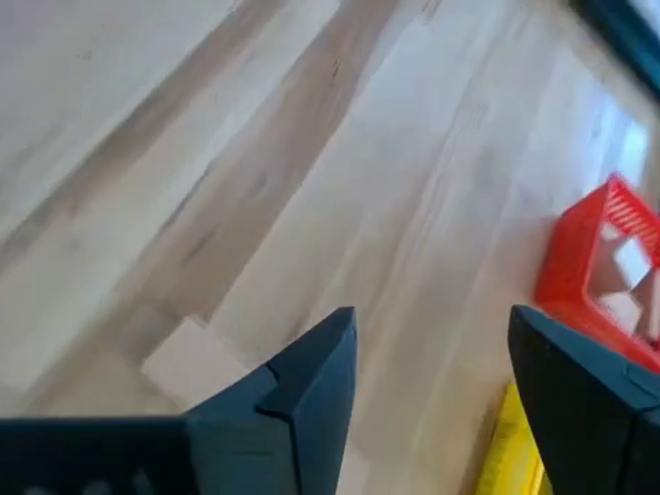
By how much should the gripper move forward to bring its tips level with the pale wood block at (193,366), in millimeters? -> Around 82 mm forward.
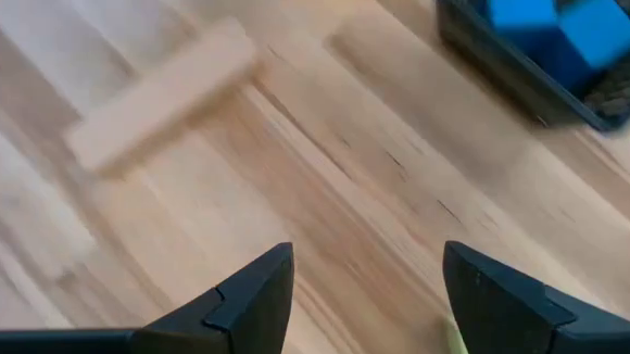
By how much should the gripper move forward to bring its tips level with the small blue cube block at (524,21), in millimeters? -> Around 97 mm forward.
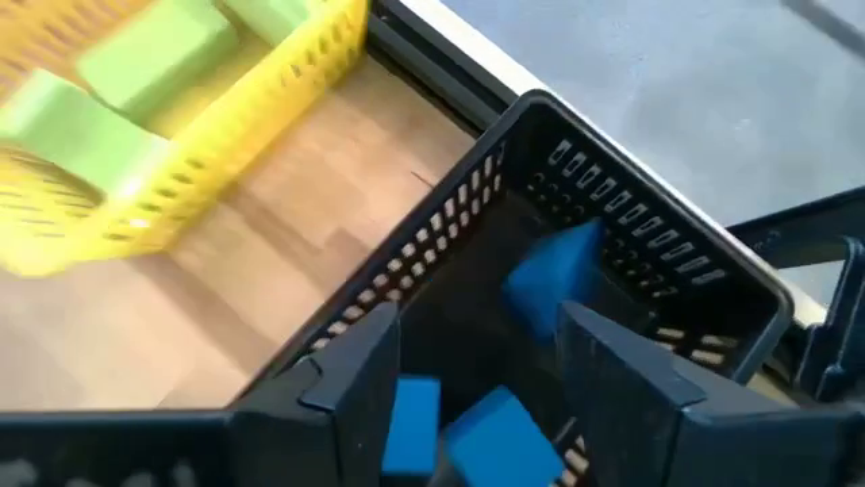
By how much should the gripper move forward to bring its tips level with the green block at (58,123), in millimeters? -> Around 75 mm forward.
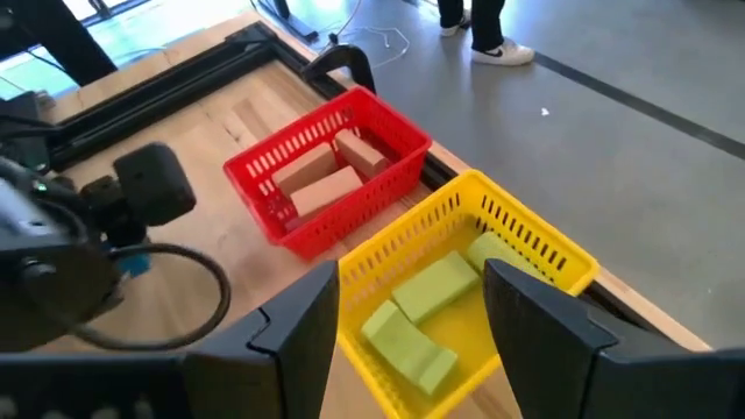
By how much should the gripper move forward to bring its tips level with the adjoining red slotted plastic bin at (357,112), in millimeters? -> Around 295 mm forward.
